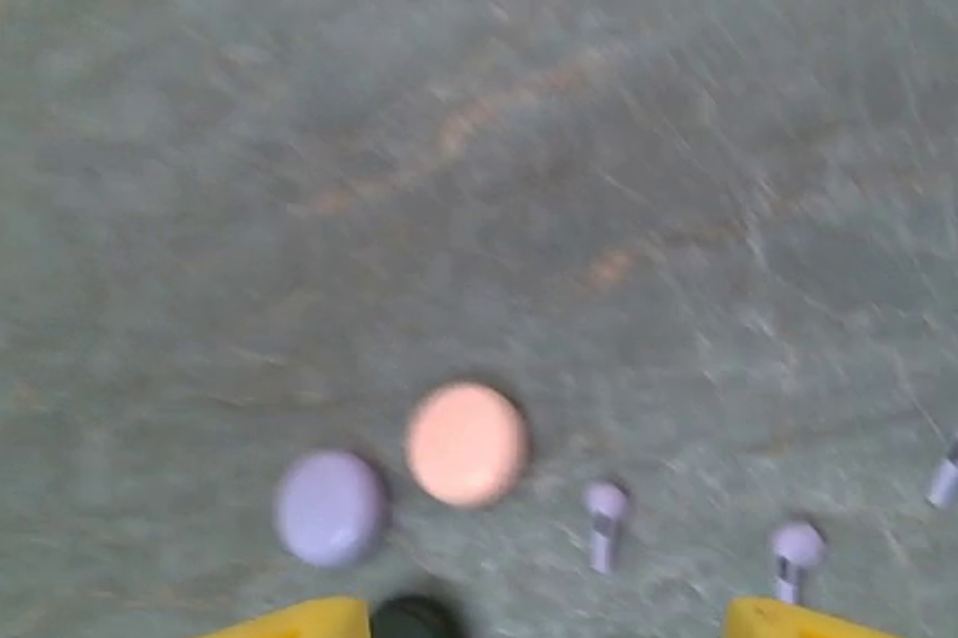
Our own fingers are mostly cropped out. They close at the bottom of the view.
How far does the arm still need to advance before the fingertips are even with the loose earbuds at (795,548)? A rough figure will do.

16 cm

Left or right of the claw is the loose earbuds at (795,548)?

Right

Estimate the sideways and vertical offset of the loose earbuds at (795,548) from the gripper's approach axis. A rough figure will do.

8 cm to the right / 13 cm down

